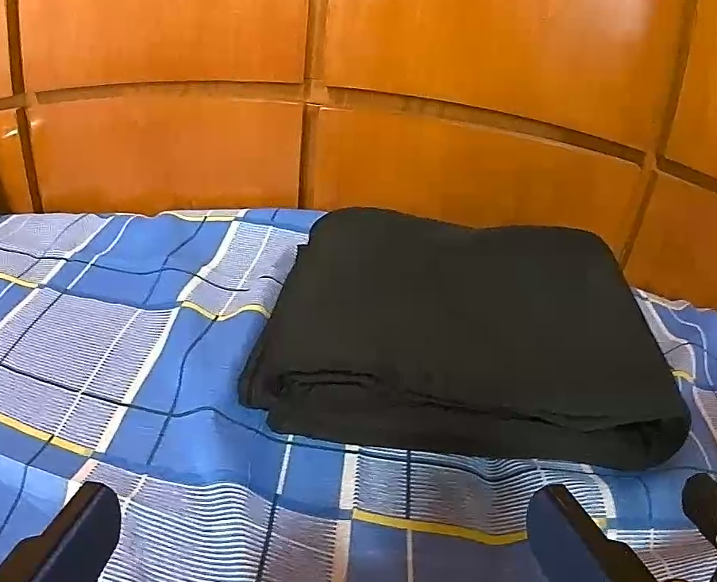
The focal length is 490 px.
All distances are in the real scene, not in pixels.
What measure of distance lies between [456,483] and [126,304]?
0.991 feet

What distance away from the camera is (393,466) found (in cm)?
27.7

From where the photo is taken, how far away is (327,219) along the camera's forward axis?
0.386m

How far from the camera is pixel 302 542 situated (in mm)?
227

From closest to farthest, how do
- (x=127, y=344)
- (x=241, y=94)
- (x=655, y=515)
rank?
1. (x=655, y=515)
2. (x=127, y=344)
3. (x=241, y=94)

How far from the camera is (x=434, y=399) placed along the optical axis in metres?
0.266

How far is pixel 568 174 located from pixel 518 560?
41.5cm

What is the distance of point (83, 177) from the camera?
21.43 inches

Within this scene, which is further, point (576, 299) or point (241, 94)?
point (241, 94)

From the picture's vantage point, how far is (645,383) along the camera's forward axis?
28.3 cm

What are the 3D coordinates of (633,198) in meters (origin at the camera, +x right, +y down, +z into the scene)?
(0.322, -0.114, 0.505)

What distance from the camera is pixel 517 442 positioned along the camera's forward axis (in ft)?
0.925

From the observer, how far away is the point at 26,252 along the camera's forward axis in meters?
0.454

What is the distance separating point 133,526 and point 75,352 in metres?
0.175

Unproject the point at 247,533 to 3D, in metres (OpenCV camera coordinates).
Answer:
(-0.056, 0.125, 0.226)

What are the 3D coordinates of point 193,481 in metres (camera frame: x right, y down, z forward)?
(-0.093, 0.107, 0.250)

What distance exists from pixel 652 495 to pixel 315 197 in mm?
442

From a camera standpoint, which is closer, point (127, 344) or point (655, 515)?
point (655, 515)

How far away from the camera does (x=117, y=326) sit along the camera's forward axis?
1.194 feet

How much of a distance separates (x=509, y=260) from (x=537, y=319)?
0.221 feet

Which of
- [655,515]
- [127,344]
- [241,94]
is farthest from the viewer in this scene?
[241,94]

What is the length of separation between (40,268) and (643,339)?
55.0 centimetres
